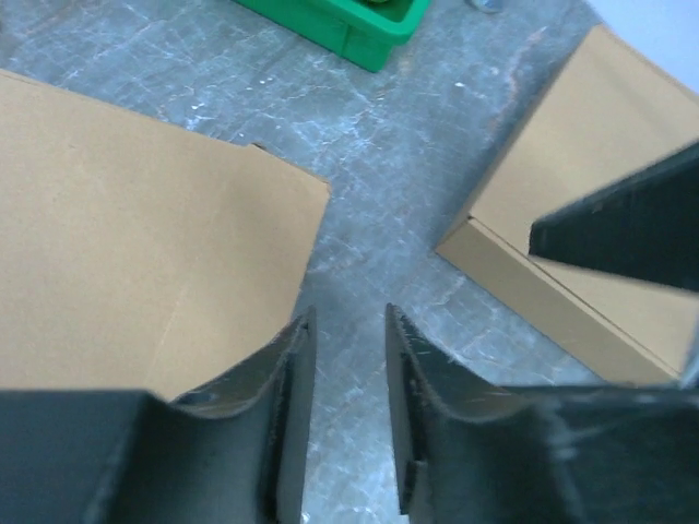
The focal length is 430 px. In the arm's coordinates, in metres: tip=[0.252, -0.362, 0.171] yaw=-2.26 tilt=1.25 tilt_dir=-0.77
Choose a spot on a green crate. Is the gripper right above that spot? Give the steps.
Green crate: at (360, 30)
Where the gripper would land: (300, 373)
Offset right in the image ≈ 0.030 m
Offset up in the image ≈ 0.255 m
Image right, in the arm's axes = (cos(yaw), sin(yaw)) = (cos(-2.26), sin(-2.26)) = (-0.636, -0.772)
Image up, in the arm's axes = (-sin(yaw), cos(yaw)) = (0.772, -0.636)
Move = offset right × image right + offset up × image up = 0.030 × (-0.636, -0.772) + 0.255 × (0.772, -0.636) = (0.178, -0.185) m
New position = tip + move = (0.252, -0.362) + (0.178, -0.185) = (0.430, -0.547) m
Distance to move = √(0.178² + (-0.185)²) = 0.257 m
Lined up (within 0.02 m)? 0.257 ≥ 0.02, so no
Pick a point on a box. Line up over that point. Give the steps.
Box: at (613, 115)
Where the gripper would land: (300, 373)
Offset right in the image ≈ 0.241 m
Offset up in the image ≈ 0.204 m
Image right, in the arm's axes = (cos(yaw), sin(yaw)) = (cos(-2.26), sin(-2.26)) = (-0.636, -0.772)
Image up, in the arm's axes = (-sin(yaw), cos(yaw)) = (0.772, -0.636)
Move = offset right × image right + offset up × image up = 0.241 × (-0.636, -0.772) + 0.204 × (0.772, -0.636) = (0.004, -0.316) m
New position = tip + move = (0.252, -0.362) + (0.004, -0.316) = (0.256, -0.678) m
Distance to move = √(0.004² + (-0.316)²) = 0.316 m
Lined up already (within 0.02 m)? 0.316 ≥ 0.02, so no
